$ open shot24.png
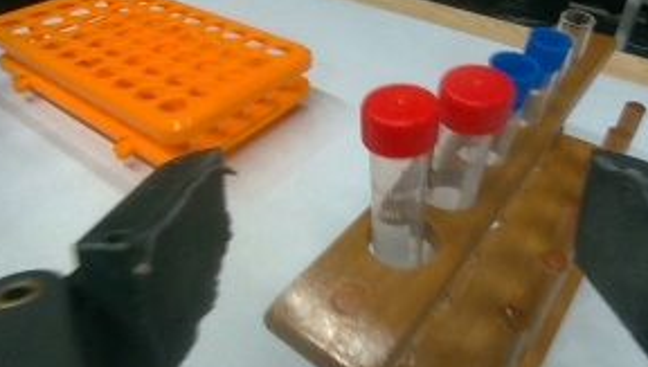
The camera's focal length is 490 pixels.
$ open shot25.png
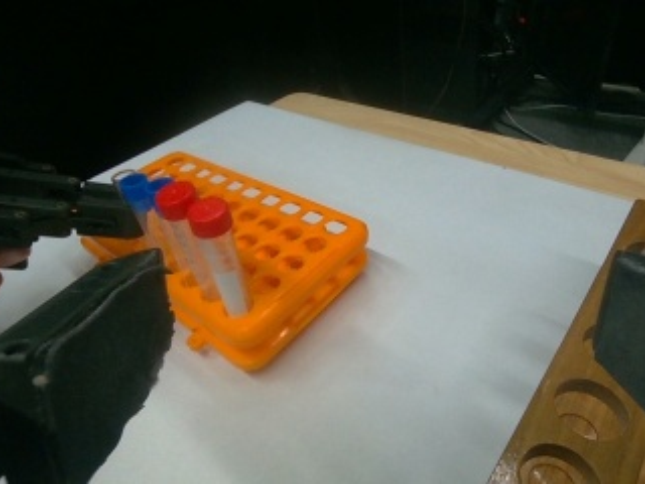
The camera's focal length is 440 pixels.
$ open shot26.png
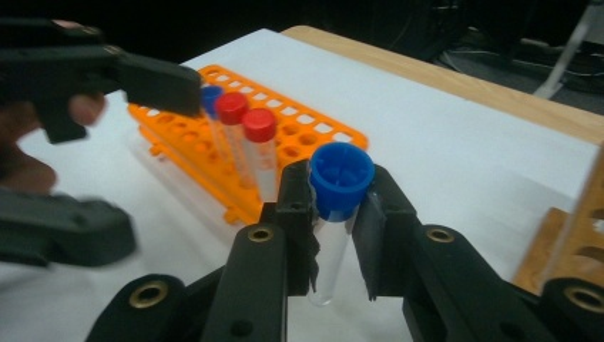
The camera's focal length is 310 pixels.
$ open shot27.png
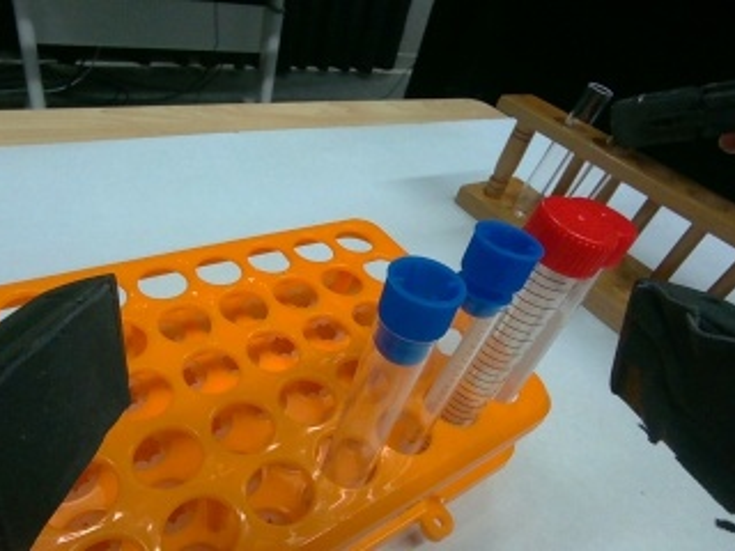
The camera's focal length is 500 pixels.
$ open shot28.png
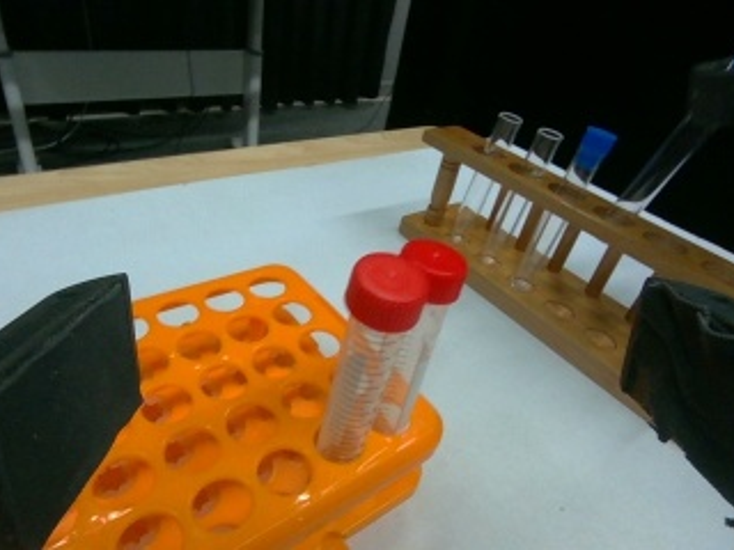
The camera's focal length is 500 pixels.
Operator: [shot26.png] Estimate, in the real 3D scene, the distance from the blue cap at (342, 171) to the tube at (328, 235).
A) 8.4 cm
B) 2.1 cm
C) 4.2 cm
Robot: B) 2.1 cm
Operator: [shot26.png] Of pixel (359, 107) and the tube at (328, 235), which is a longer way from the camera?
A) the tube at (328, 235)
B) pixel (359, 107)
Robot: B) pixel (359, 107)
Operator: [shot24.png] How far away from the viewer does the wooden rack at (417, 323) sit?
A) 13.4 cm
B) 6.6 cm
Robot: A) 13.4 cm
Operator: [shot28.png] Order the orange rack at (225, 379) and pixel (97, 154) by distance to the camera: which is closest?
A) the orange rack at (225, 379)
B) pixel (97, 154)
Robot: A) the orange rack at (225, 379)
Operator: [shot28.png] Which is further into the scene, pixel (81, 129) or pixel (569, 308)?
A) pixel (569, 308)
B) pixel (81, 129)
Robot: B) pixel (81, 129)
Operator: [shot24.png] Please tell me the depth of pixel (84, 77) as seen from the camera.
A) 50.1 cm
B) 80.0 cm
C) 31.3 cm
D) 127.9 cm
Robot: C) 31.3 cm
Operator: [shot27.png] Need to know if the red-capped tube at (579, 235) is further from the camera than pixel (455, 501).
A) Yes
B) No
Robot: B) No
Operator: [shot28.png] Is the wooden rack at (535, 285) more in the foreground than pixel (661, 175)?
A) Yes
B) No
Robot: B) No
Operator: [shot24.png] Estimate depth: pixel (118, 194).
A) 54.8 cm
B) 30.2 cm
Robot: B) 30.2 cm
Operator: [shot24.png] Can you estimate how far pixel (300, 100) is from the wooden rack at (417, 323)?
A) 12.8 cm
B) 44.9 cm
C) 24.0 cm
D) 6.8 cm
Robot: C) 24.0 cm
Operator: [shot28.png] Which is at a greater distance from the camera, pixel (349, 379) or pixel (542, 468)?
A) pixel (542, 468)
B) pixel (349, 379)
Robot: A) pixel (542, 468)
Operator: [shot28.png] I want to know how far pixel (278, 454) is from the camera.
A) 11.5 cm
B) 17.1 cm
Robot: B) 17.1 cm
